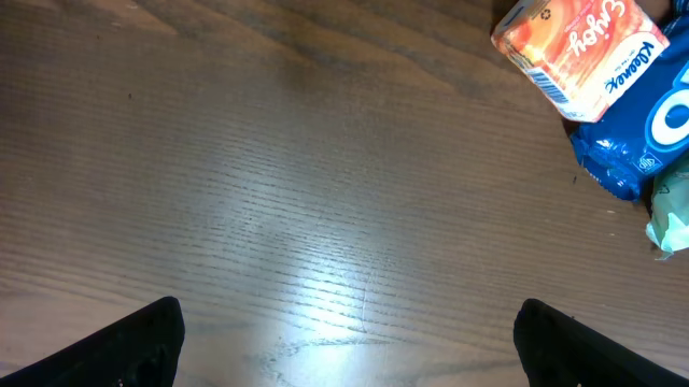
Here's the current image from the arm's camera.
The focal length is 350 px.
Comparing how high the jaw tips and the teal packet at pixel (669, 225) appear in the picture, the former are lower.
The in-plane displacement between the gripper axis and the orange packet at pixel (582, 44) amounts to 0.12 metres to the right and 0.06 metres up.
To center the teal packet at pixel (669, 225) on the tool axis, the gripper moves 0.19 metres to the right and 0.04 metres down.
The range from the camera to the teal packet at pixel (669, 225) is 0.21 metres.
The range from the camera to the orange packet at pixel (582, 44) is 0.18 metres.
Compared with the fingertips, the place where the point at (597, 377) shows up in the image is lower.
